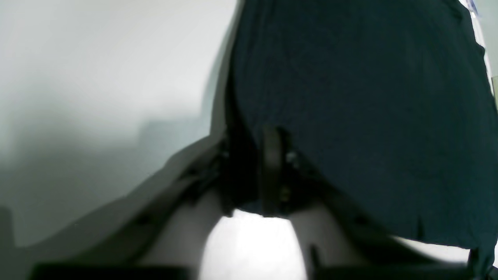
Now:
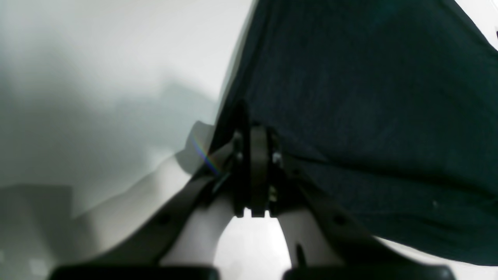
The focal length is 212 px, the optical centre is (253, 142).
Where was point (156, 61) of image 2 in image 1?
out of view
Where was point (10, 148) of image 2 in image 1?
out of view
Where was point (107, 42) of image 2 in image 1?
out of view
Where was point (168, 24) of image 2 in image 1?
out of view
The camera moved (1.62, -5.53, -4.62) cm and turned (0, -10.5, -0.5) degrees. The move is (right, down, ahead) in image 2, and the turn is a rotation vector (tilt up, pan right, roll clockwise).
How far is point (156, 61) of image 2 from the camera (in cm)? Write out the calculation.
Same point in image 1: out of view, so can't triangulate
Depth by eye: about 15.2 cm
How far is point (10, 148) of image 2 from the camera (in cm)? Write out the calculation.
Same point in image 1: out of view, so can't triangulate
Depth by eye: about 12.5 cm
